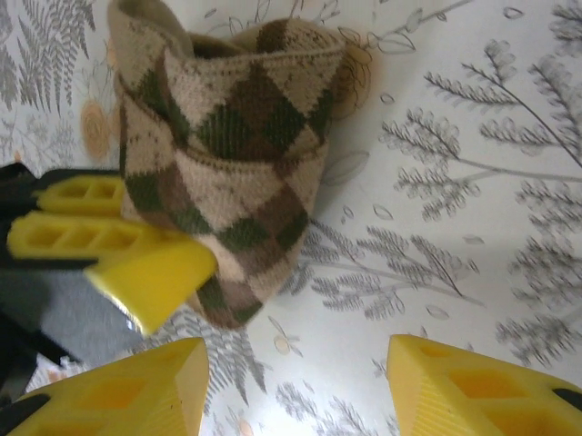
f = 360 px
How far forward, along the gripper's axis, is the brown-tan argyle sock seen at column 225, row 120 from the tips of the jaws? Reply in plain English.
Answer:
In the gripper's forward direction, the gap from the tips to the brown-tan argyle sock measures 0.8 in.
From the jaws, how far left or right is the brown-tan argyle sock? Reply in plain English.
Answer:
The off-center distance of the brown-tan argyle sock from the gripper centerline is 0.7 in to the left.
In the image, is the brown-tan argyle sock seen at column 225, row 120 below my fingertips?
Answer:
No.
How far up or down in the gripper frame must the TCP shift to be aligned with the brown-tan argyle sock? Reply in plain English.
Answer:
According to the wrist camera, the brown-tan argyle sock sits relative to the claw's center line at 2.2 in up.
